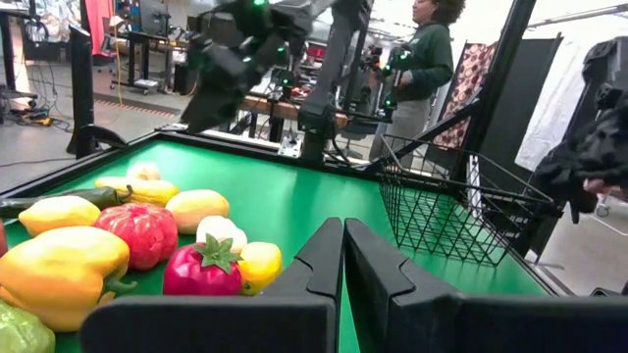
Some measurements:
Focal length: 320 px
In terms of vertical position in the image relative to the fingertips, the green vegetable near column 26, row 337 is further down.
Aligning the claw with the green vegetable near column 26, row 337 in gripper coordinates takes 19.8 centimeters left and 11.1 centimeters down.
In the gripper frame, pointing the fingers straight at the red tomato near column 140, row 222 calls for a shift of 19.2 centimeters left and 9.8 centimeters down.
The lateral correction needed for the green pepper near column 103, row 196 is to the left.
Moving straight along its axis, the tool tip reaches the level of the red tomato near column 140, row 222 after 19.5 centimeters.
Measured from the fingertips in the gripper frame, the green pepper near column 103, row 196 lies 28.0 centimeters left, 10.1 centimeters down and 26.9 centimeters forward.
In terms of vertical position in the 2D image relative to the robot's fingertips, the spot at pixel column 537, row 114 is further up.
